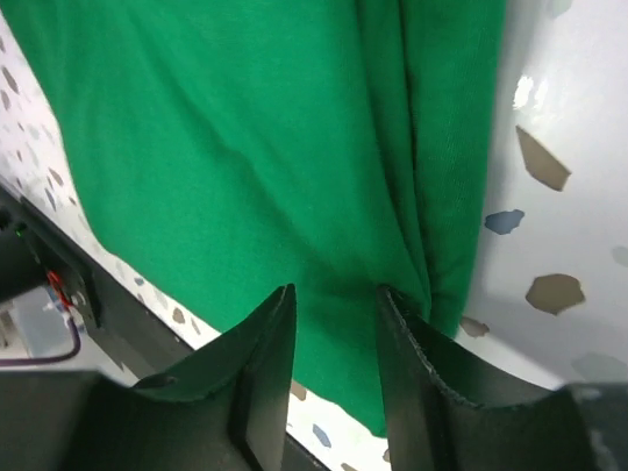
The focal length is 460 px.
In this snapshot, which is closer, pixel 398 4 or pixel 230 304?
pixel 398 4

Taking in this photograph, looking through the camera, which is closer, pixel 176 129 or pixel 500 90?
pixel 500 90

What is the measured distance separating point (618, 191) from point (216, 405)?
0.317ft

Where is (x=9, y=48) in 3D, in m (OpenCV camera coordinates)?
(-0.201, -0.124, 0.313)

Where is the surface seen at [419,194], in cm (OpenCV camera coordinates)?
(2.9, -1.1, 12.5)

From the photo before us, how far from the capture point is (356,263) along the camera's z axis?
141 millimetres

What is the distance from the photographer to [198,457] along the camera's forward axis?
56 millimetres

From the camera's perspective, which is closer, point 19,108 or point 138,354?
point 19,108

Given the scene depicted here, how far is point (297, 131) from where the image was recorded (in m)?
0.129

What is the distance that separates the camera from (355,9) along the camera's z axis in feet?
0.343

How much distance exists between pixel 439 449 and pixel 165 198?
16.4 centimetres

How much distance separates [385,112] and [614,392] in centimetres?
9.4

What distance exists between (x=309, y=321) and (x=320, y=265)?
25 mm

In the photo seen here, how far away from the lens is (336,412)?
0.226m

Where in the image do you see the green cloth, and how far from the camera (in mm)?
[213, 107], 154 mm

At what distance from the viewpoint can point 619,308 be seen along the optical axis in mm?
110

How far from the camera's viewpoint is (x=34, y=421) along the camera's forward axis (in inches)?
1.28

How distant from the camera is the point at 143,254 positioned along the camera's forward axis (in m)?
0.234
